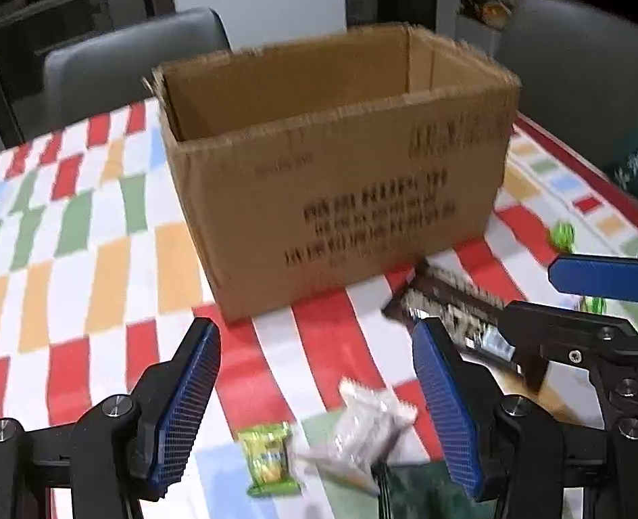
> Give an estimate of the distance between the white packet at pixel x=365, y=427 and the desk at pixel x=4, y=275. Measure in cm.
Roughly 38.4 centimetres in a straight line.
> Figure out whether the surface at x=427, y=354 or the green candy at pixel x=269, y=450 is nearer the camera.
Pretty sure it's the surface at x=427, y=354.
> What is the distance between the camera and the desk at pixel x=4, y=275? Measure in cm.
It's roughly 34.6 centimetres from the lens.
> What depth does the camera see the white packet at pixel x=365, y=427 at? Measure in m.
Estimated at 0.222 metres.
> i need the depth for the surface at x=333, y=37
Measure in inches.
Around 12.5 inches.
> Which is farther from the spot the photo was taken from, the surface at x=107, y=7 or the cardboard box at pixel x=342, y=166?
The surface at x=107, y=7, it's more distant.
